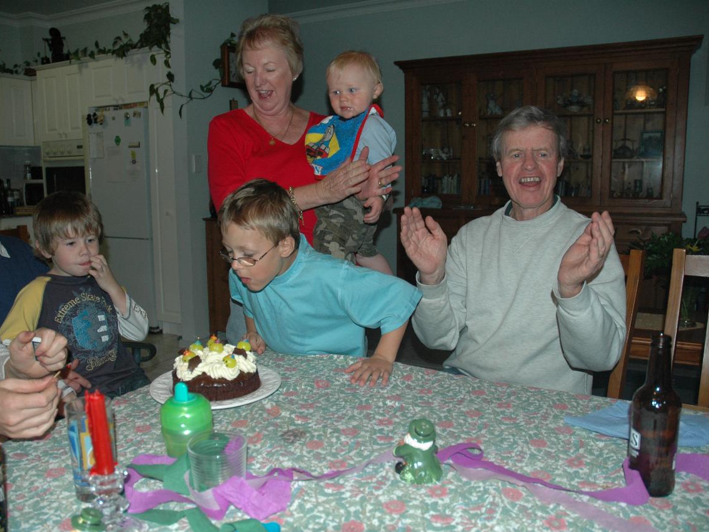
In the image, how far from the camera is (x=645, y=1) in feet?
14.3

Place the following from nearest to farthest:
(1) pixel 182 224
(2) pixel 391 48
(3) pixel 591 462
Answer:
1. (3) pixel 591 462
2. (1) pixel 182 224
3. (2) pixel 391 48

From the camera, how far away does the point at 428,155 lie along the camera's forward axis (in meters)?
5.03

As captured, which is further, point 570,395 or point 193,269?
point 193,269

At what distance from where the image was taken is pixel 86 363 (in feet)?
5.93

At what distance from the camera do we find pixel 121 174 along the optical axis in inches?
187

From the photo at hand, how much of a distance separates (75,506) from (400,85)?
4.89 metres

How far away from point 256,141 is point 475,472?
134 cm

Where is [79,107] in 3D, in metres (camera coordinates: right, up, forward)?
(-2.62, 1.51, 5.26)

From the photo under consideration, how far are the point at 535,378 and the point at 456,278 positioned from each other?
14.8 inches

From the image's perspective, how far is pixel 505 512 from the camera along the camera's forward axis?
82 centimetres

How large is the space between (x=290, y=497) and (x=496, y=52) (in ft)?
15.1

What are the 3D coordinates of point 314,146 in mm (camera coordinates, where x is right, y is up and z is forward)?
(-146, 434, 2025)

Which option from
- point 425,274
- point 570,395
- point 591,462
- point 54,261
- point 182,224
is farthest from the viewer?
point 182,224

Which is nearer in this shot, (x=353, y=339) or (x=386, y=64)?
(x=353, y=339)

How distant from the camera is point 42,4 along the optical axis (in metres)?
5.56

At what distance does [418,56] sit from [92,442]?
494 centimetres

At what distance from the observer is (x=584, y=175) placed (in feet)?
15.2

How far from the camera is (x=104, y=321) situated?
188cm

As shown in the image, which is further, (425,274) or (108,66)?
(108,66)

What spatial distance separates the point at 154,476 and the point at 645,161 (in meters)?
4.53

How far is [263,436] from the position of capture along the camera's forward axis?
1051 mm

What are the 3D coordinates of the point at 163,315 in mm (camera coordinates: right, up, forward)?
(-1657, -429, 4812)
